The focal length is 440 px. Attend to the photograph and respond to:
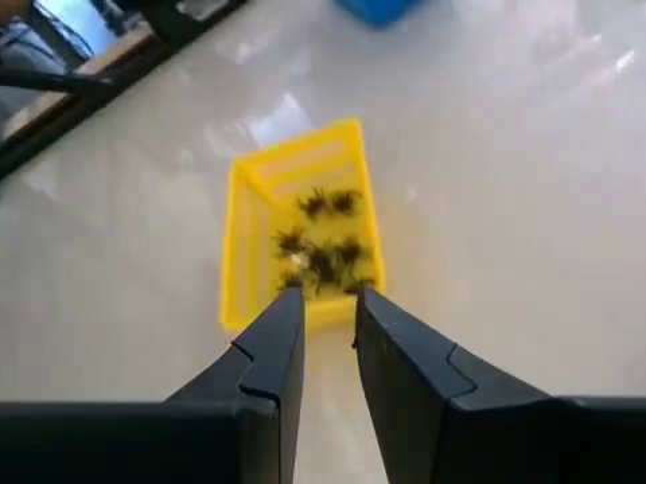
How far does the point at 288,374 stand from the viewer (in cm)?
6.7

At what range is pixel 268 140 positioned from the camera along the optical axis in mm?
443

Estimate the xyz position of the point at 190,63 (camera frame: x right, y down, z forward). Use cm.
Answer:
(-18.2, -24.4, 58.7)

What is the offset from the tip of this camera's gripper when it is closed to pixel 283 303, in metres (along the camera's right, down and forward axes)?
(-0.013, -0.005, -0.014)

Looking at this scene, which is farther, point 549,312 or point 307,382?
point 307,382

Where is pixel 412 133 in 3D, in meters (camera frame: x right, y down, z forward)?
(0.076, -0.092, 0.378)

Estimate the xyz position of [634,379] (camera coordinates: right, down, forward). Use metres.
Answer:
(0.164, 0.073, 0.240)

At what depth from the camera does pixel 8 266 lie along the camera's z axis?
1.671ft

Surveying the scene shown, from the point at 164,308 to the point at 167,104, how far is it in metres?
0.30

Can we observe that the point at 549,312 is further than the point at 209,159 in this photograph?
No

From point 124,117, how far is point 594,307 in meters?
0.58

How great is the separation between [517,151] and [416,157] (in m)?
0.07

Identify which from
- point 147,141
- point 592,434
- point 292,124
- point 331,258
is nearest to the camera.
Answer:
point 592,434

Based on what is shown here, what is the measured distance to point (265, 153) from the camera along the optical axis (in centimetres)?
35.3

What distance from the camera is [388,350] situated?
0.08 metres

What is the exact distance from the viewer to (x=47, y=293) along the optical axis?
45.4 cm

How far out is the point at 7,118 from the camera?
2.333 feet

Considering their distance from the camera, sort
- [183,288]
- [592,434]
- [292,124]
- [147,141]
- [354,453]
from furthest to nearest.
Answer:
1. [147,141]
2. [292,124]
3. [183,288]
4. [354,453]
5. [592,434]

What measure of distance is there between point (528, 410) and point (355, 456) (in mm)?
250

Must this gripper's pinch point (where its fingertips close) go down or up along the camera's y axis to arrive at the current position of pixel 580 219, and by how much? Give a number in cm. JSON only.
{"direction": "up", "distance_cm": 3.3}

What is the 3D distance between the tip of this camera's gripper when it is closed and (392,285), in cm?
21.1

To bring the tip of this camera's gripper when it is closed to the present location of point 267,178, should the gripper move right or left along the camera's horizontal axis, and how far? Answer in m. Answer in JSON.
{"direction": "left", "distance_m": 0.052}

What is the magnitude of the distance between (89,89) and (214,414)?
71.8cm

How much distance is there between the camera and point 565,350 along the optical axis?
0.26 m

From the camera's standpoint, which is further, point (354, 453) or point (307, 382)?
point (307, 382)

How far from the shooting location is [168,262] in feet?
1.34

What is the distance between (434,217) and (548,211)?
0.245 feet
